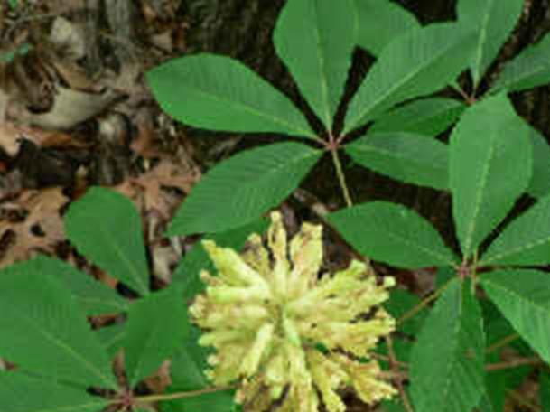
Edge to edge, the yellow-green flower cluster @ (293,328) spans 0.131m.
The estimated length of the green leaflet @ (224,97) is 0.113m.
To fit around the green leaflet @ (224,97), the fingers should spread 0.048m.
